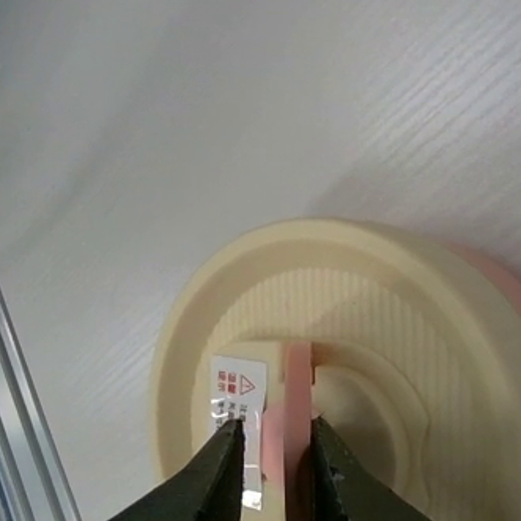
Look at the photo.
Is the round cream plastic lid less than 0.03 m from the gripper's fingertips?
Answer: No
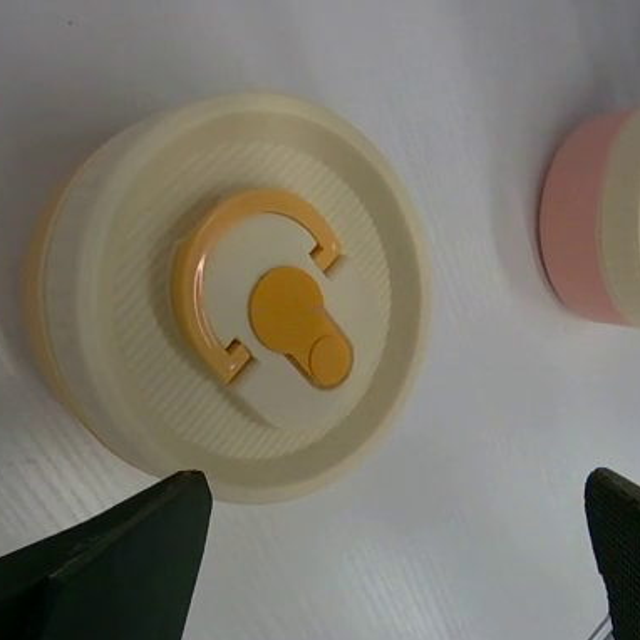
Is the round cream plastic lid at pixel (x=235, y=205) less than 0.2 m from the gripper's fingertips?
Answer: Yes
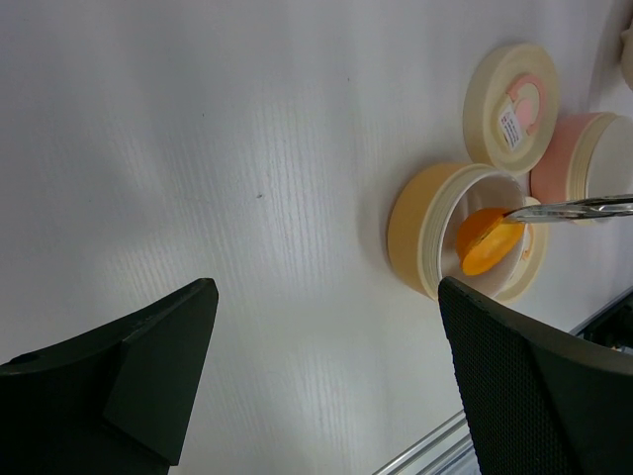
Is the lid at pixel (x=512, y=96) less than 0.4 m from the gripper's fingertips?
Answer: Yes
